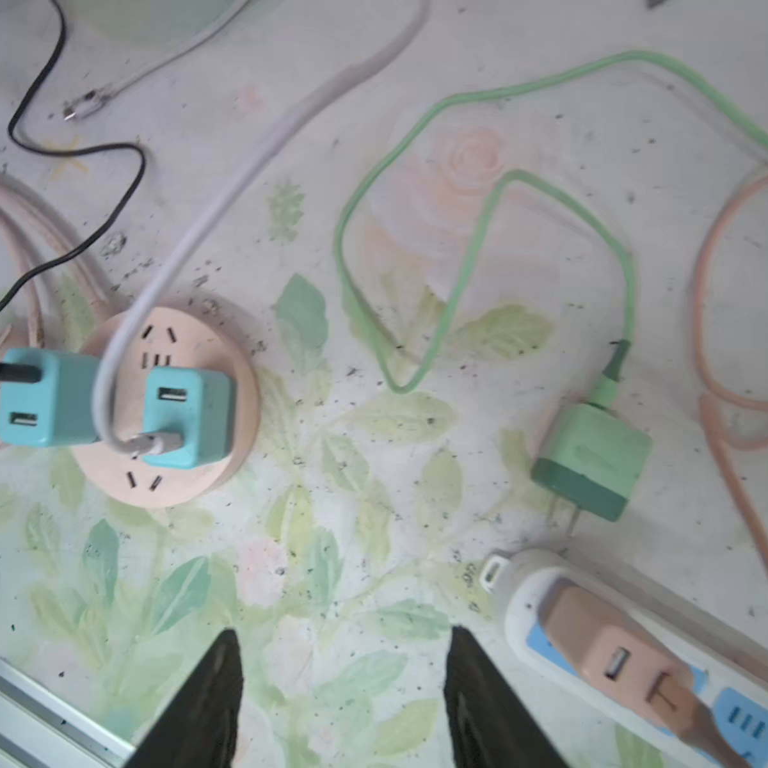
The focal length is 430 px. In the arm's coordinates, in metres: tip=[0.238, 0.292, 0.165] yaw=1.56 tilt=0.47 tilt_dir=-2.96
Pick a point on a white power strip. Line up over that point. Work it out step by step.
White power strip: pixel (518, 600)
Going straight down, the gripper lands at: (365, 498)
Error right in the image ~ 0.076 m
Error up in the image ~ -0.041 m
Image right, in the arm's axes = (cos(yaw), sin(yaw)) = (cos(1.56), sin(1.56)) = (0.011, 1.000)
Image up, in the arm's axes = (-sin(yaw), cos(yaw)) = (-1.000, 0.011)
Move = error right * image right + error up * image up = 0.076 * (0.011, 1.000) + (-0.041) * (-1.000, 0.011) = (0.042, 0.076) m
Goal = tip + move = (0.238, 0.292) + (0.042, 0.076) = (0.280, 0.368) m
Distance to move = sqrt(0.042**2 + 0.076**2) = 0.087 m
Lined up to begin with (within 0.02 m)? 0.087 >= 0.02, so no
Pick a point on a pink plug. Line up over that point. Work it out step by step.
Pink plug: pixel (611, 658)
Going straight down, the gripper lands at: (365, 498)
Error right in the image ~ 0.098 m
Error up in the image ~ -0.042 m
Image right, in the arm's axes = (cos(yaw), sin(yaw)) = (cos(1.56), sin(1.56)) = (0.011, 1.000)
Image up, in the arm's axes = (-sin(yaw), cos(yaw)) = (-1.000, 0.011)
Move = error right * image right + error up * image up = 0.098 * (0.011, 1.000) + (-0.042) * (-1.000, 0.011) = (0.043, 0.098) m
Goal = tip + move = (0.238, 0.292) + (0.043, 0.098) = (0.281, 0.390) m
Distance to move = sqrt(0.043**2 + 0.098**2) = 0.107 m
Lined up to begin with (within 0.02 m)? 0.107 >= 0.02, so no
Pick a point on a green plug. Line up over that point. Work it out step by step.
Green plug: pixel (591, 458)
Going straight down, the gripper lands at: (365, 498)
Error right in the image ~ 0.114 m
Error up in the image ~ 0.025 m
Image right, in the arm's axes = (cos(yaw), sin(yaw)) = (cos(1.56), sin(1.56)) = (0.011, 1.000)
Image up, in the arm's axes = (-sin(yaw), cos(yaw)) = (-1.000, 0.011)
Move = error right * image right + error up * image up = 0.114 * (0.011, 1.000) + 0.025 * (-1.000, 0.011) = (-0.024, 0.114) m
Goal = tip + move = (0.238, 0.292) + (-0.024, 0.114) = (0.214, 0.406) m
Distance to move = sqrt((-0.024)**2 + 0.114**2) = 0.116 m
Lined up to begin with (within 0.02 m)? 0.116 >= 0.02, so no
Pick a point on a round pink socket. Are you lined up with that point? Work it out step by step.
Round pink socket: pixel (166, 486)
Going straight down, the gripper lands at: (365, 498)
Error right in the image ~ -0.104 m
Error up in the image ~ 0.012 m
Image right, in the arm's axes = (cos(yaw), sin(yaw)) = (cos(1.56), sin(1.56)) = (0.011, 1.000)
Image up, in the arm's axes = (-sin(yaw), cos(yaw)) = (-1.000, 0.011)
Move = error right * image right + error up * image up = -0.104 * (0.011, 1.000) + 0.012 * (-1.000, 0.011) = (-0.013, -0.104) m
Goal = tip + move = (0.238, 0.292) + (-0.013, -0.104) = (0.225, 0.188) m
Distance to move = sqrt((-0.013)**2 + (-0.104)**2) = 0.105 m
Lined up (within 0.02 m)? 0.105 >= 0.02, so no
